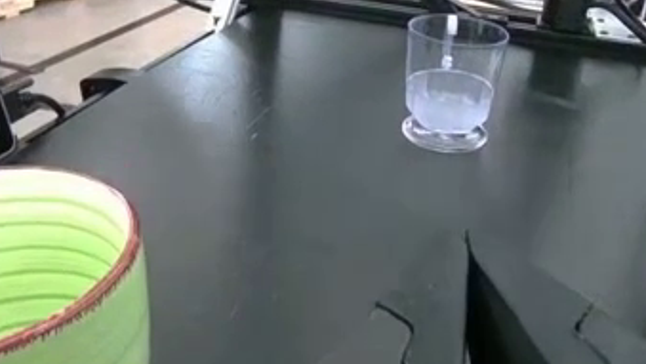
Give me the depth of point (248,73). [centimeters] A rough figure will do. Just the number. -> 57
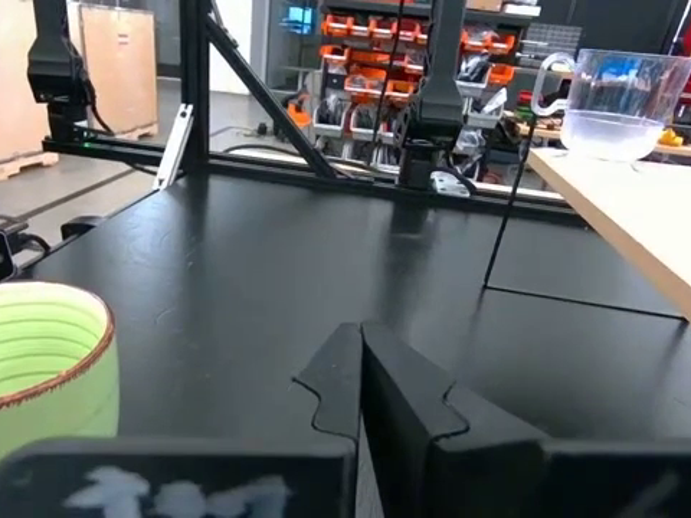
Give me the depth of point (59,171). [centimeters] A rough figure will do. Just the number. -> 340
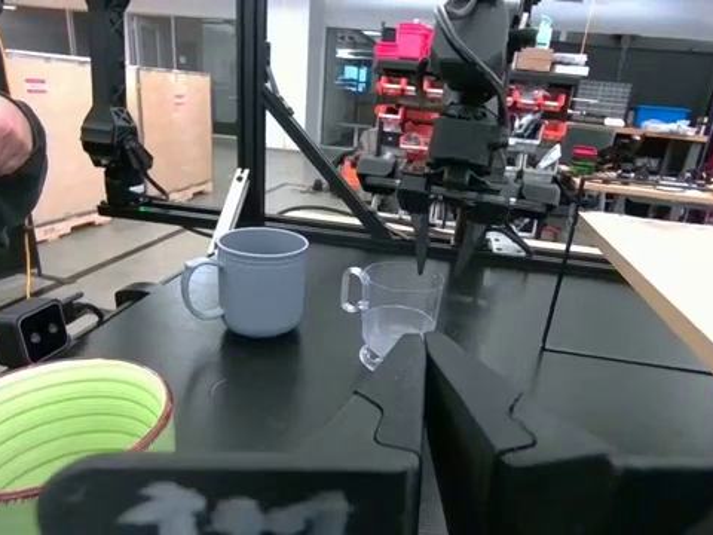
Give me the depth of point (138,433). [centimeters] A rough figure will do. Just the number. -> 23
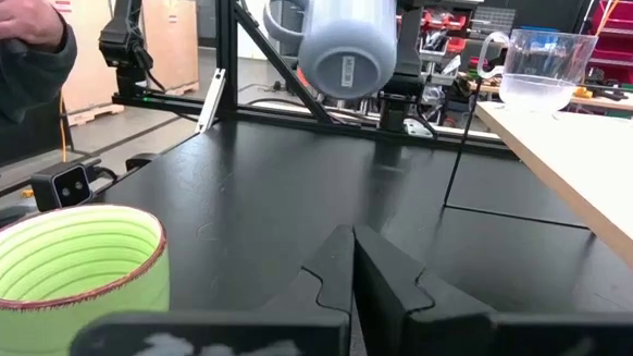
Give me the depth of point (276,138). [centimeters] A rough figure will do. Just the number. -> 69
